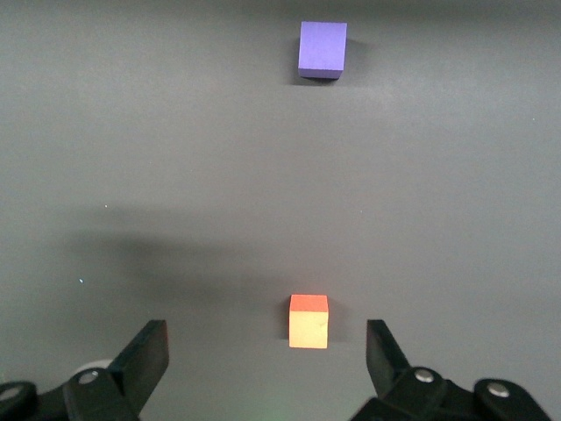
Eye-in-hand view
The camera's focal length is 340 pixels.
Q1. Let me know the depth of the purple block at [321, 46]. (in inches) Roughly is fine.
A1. 18 inches.

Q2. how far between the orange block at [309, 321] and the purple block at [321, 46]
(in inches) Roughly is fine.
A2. 16 inches.

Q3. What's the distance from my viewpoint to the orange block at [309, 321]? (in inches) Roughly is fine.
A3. 21 inches.

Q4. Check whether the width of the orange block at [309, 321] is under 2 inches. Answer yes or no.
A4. No.

